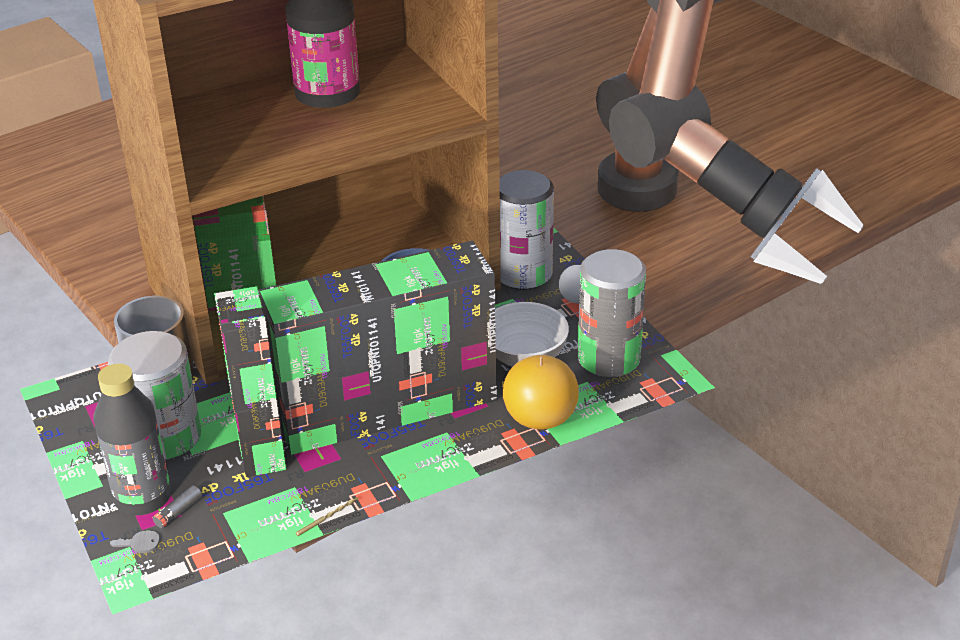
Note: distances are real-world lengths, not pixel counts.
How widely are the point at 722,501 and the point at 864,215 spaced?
923mm

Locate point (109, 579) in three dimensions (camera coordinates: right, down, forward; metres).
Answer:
(-0.332, 0.233, 1.297)

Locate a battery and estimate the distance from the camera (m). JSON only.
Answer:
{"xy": [177, 507], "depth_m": 1.349}

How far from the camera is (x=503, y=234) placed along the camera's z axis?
158.7 cm

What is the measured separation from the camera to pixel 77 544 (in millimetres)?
2488

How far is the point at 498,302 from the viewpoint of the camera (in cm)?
161.0

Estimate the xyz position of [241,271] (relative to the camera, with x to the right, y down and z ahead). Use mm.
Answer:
(-257, -52, 1561)

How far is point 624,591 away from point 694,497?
0.842 ft

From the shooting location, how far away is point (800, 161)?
183.2 cm

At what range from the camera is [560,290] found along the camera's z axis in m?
1.594

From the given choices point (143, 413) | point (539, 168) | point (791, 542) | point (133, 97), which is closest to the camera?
point (143, 413)

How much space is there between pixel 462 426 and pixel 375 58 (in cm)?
43.5

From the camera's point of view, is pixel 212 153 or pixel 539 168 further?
pixel 539 168

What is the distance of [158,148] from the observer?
1.358m

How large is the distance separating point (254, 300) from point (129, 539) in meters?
0.251

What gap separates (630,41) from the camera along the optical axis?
2098 mm

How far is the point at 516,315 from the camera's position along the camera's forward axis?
1.553 metres

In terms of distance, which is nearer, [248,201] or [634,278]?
[634,278]
